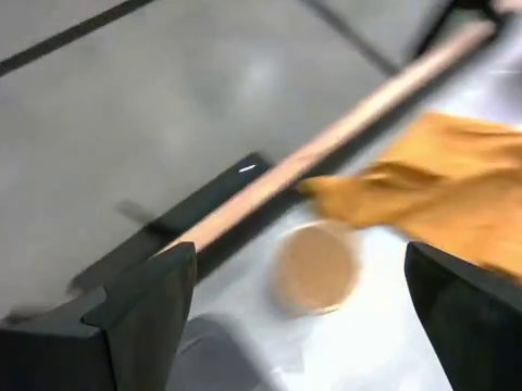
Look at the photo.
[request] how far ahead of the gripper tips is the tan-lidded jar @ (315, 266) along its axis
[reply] ~97 millimeters.
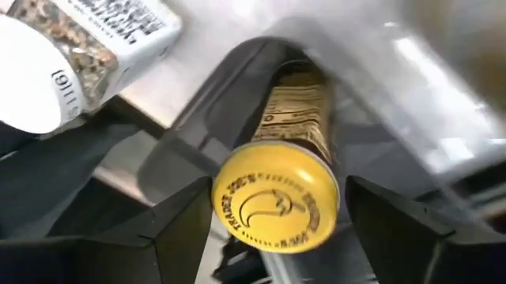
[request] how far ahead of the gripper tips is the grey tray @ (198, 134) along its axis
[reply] ~126 millimeters.
